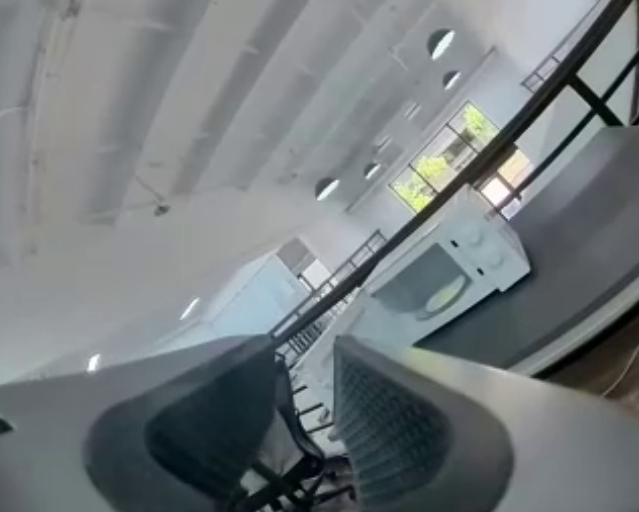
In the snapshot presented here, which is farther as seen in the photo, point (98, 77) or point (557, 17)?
point (557, 17)

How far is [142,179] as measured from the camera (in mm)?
3624

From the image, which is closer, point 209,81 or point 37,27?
point 37,27

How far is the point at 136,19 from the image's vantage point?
1.814 metres

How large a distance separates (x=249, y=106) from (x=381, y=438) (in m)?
4.506

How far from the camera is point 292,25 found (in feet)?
10.066

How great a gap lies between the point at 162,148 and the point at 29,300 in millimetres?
2740

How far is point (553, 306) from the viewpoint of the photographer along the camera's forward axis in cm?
56.7

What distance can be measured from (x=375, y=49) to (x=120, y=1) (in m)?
4.135

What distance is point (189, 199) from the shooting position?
4924mm

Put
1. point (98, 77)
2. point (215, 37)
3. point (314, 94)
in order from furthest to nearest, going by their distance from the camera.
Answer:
point (314, 94) → point (215, 37) → point (98, 77)

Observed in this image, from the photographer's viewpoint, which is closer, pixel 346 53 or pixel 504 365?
pixel 504 365

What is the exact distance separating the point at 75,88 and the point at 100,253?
2.581 metres

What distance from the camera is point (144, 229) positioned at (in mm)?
4319

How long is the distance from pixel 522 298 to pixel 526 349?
18.3 centimetres

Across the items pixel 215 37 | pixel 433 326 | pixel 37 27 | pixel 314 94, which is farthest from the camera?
pixel 314 94

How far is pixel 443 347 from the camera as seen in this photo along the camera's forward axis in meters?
0.840

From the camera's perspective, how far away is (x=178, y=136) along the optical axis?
3510mm

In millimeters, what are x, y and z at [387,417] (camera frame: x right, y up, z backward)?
(19, -47, -86)

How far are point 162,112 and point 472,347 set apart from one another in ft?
11.590

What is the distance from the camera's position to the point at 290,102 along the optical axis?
4.403 m

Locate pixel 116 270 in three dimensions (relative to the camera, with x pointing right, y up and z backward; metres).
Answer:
(-3.046, -0.320, -4.149)

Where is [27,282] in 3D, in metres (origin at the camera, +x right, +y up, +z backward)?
(-3.669, -0.524, -3.016)
